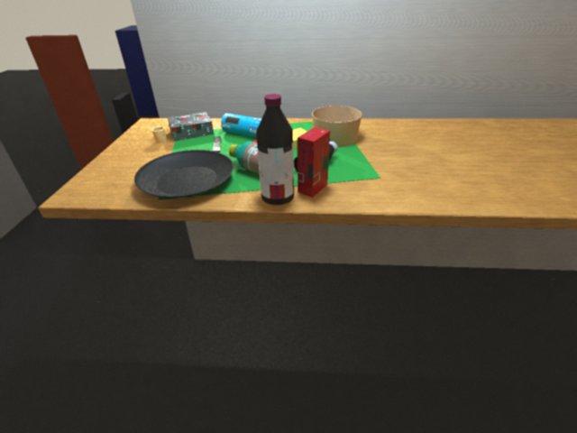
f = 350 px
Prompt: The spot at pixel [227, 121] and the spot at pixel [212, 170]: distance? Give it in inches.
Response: 8.6

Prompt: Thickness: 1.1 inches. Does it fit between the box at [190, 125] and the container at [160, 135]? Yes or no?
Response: no

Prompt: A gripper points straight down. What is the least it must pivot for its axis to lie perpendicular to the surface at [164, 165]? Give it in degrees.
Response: 27

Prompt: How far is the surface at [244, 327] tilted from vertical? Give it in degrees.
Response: 90

